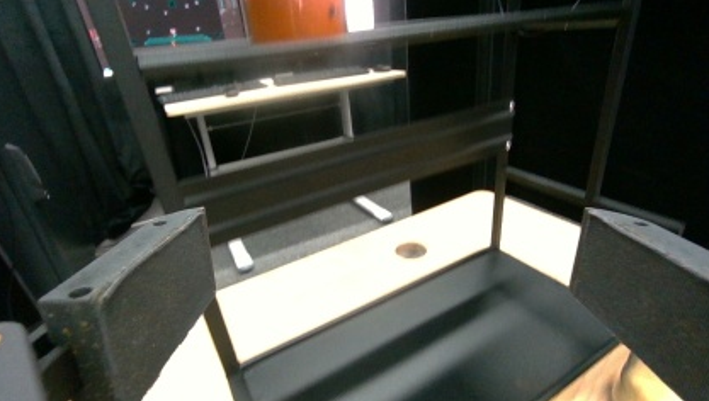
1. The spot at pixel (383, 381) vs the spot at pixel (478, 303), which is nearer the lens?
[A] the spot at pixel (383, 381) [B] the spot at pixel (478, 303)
[A]
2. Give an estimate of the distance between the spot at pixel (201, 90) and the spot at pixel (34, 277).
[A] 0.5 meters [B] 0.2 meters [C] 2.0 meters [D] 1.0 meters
[D]
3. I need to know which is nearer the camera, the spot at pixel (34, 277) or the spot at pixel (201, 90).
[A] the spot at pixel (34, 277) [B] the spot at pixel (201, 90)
[A]
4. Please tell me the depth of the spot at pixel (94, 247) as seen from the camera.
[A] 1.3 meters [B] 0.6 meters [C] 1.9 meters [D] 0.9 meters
[C]
